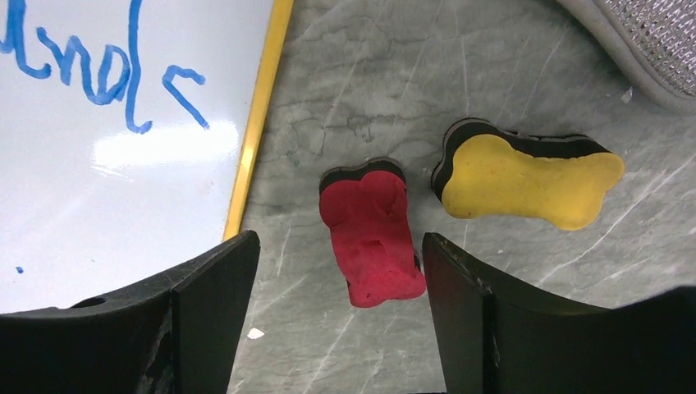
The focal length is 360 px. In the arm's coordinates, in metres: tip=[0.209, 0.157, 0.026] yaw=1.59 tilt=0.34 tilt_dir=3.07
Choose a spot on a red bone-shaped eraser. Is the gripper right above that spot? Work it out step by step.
Red bone-shaped eraser: pixel (373, 231)
Where the gripper would land: (340, 240)
Gap right in the picture ≈ 0.014 m
Gap up in the picture ≈ 0.006 m
Picture right, in the arm's axes = (cos(yaw), sin(yaw)) = (cos(1.59), sin(1.59)) = (-0.019, 1.000)
Picture up, in the arm's axes = (-sin(yaw), cos(yaw)) = (-1.000, -0.019)
Move = gap right × picture right + gap up × picture up = 0.014 × (-0.019, 1.000) + 0.006 × (-1.000, -0.019) = (-0.006, 0.014) m
Goal = tip + move = (0.209, 0.157) + (-0.006, 0.014) = (0.203, 0.171) m
Distance to move = √((-0.006)² + 0.014²) = 0.015 m
Lined up (within 0.02 m)? 0.015 < 0.02, so yes
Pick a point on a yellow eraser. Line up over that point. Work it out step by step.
Yellow eraser: pixel (529, 180)
Where the gripper would land: (340, 240)
Gap right in the picture ≈ 0.076 m
Gap up in the picture ≈ 0.024 m
Picture right, in the arm's axes = (cos(yaw), sin(yaw)) = (cos(1.59), sin(1.59)) = (-0.019, 1.000)
Picture up, in the arm's axes = (-sin(yaw), cos(yaw)) = (-1.000, -0.019)
Move = gap right × picture right + gap up × picture up = 0.076 × (-0.019, 1.000) + 0.024 × (-1.000, -0.019) = (-0.025, 0.076) m
Goal = tip + move = (0.209, 0.157) + (-0.025, 0.076) = (0.184, 0.233) m
Distance to move = √((-0.025)² + 0.076²) = 0.080 m
Lined up before moving (within 0.02 m)? 0.080 ≥ 0.02, so no
